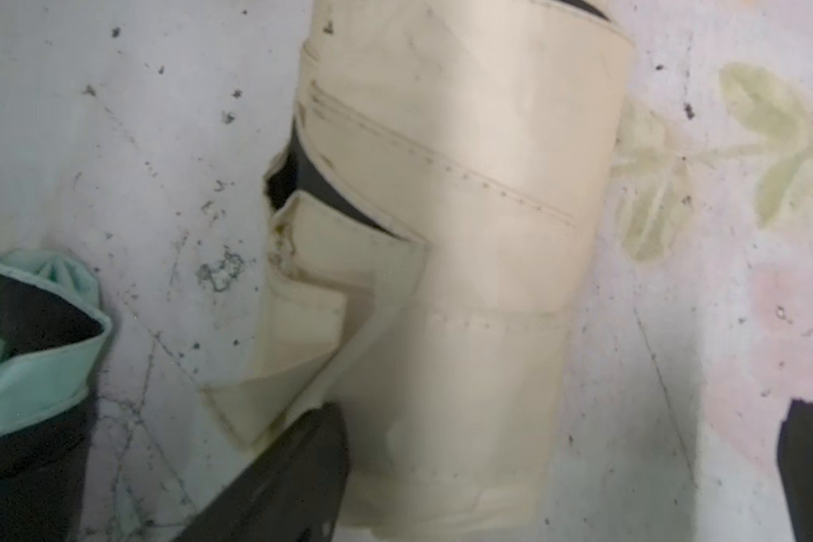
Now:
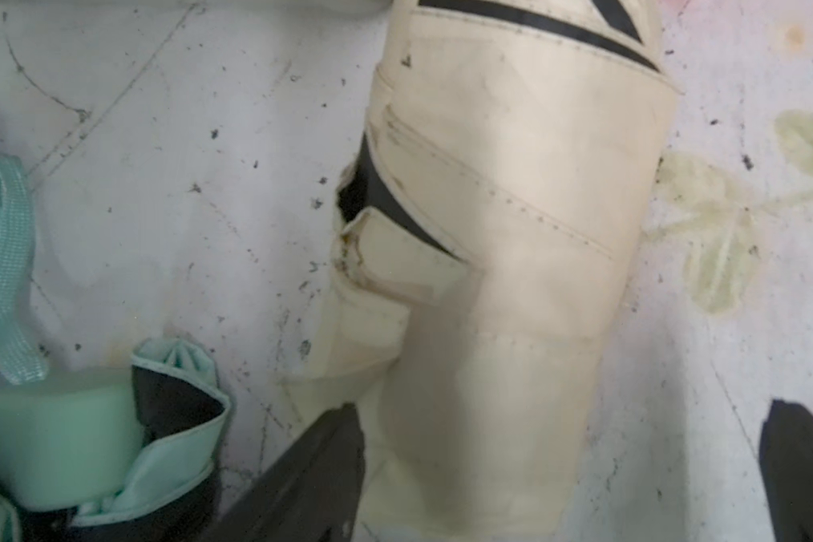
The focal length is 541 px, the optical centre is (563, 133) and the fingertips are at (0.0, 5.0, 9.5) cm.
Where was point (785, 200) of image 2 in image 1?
[722, 152]
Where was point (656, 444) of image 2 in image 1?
[571, 390]
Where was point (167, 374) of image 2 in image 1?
[37, 286]
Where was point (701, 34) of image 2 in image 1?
out of view
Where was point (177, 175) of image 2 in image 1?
[68, 74]
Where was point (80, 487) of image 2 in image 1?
out of view
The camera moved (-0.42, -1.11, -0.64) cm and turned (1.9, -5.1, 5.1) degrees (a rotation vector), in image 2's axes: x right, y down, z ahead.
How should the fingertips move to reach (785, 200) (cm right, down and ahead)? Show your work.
Same point in image 1: (722, 152)
Lens distortion: small
Without the rotation = (722, 152) rotated by (-1.9, 5.1, -5.1) degrees = (778, 154)
Disparity in y = 154 - 200 = -46 px
Pixels from centre = 154 - 133 = 21 px
Depth = (focal length * move down - pixels from centre * move ahead) / disparity = (541 * (-1.11) - 21 * (-0.64)) / (-46) = (-600.51 - (-13.44)) / (-46) = -587.07 / (-46) = 12.8 cm
Right of the camera = (x - centre x) * depth / focal length = (785 - 563) * 12.8 / 541 = 5.3 cm
Down from the camera = (y - centre y) * depth / focal length = (200 - 133) * 12.8 / 541 = 1.6 cm
Offset = (right, down, depth) - fingertips = (5.3, 1.6, 12.8) - (0.0, 5.0, 9.5) = (5.3, -3.4, 3.3) cm
Would the fingertips close on that exact spot? no
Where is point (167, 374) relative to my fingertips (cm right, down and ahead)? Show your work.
Same point in image 1: (37, 286)
Lens distortion: small, but non-square pixels can throw off triangulation
Estimated depth ~ 13.9 cm
Right of the camera ~ -10.2 cm
Down from the camera ~ 5.8 cm
Offset = (right, down, depth) - fingertips = (-10.2, 5.8, 13.9) - (0.0, 5.0, 9.5) = (-10.2, 0.8, 4.4) cm
Would the fingertips close on that exact spot? no
